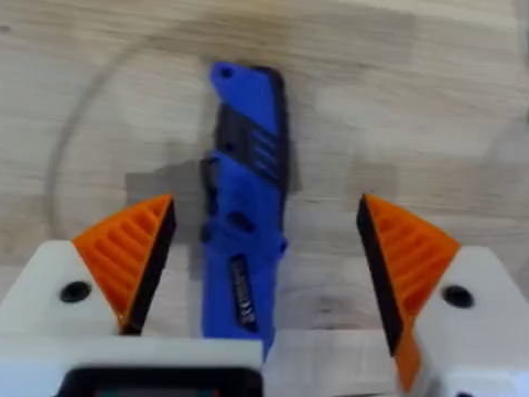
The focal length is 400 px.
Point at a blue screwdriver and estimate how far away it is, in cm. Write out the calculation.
Location: (245, 210)
Opposite edges: (207, 209), (283, 211)
Apparent span = √((283 − 207)² + (211 − 209)²) = 76 px
Physical span ≈ 4.5 cm
Depth = focal length × physical span ÷ apparent span = 400 × 4.5 ÷ 76 = 23.7 cm
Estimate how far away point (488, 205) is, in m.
0.311
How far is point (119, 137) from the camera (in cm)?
25.1
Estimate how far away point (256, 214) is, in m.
0.234
